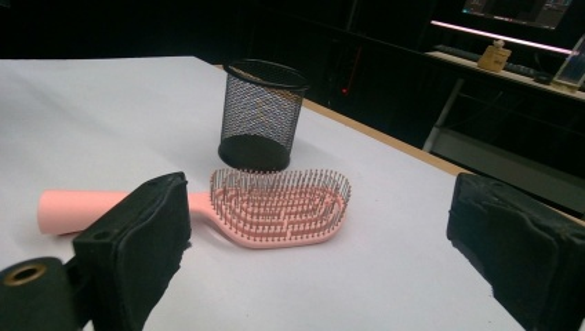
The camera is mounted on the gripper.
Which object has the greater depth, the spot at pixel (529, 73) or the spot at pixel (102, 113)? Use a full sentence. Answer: Comparing the spot at pixel (529, 73) with the spot at pixel (102, 113), the object at greater depth is the spot at pixel (529, 73).
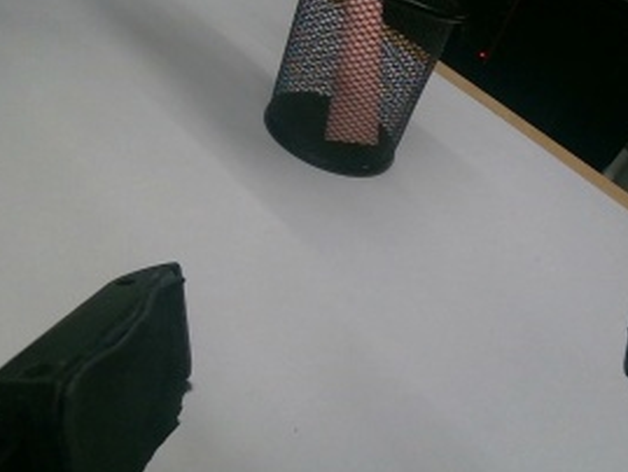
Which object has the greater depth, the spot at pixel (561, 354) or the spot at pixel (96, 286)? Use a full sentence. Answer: Comparing the spot at pixel (561, 354) with the spot at pixel (96, 286), the object at greater depth is the spot at pixel (561, 354).
